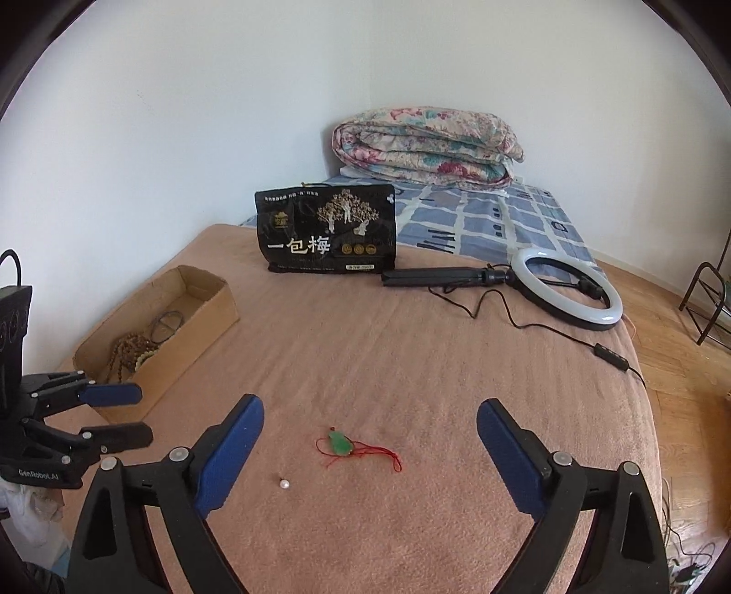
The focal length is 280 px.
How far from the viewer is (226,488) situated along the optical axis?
71 millimetres

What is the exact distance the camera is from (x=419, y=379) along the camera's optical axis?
306 millimetres

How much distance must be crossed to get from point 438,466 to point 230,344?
0.300 meters

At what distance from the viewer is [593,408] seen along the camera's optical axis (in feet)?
0.815

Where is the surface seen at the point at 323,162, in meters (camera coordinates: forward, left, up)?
(1.051, 0.185, 0.655)

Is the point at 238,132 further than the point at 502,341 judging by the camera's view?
Yes

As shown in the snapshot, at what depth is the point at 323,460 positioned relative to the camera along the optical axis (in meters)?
0.236

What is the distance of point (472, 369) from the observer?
31.4 centimetres

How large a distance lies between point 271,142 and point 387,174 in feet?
1.563

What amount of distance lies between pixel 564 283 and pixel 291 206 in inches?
20.68

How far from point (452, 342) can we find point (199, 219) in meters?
0.677

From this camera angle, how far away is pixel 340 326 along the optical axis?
377 millimetres

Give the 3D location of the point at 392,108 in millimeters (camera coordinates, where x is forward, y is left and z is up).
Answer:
(871, -98, 809)

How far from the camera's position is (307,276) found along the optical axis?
1.564ft

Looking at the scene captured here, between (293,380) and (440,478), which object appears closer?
(440,478)

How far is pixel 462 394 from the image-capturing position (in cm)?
28.8

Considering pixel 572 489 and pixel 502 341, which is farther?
pixel 502 341
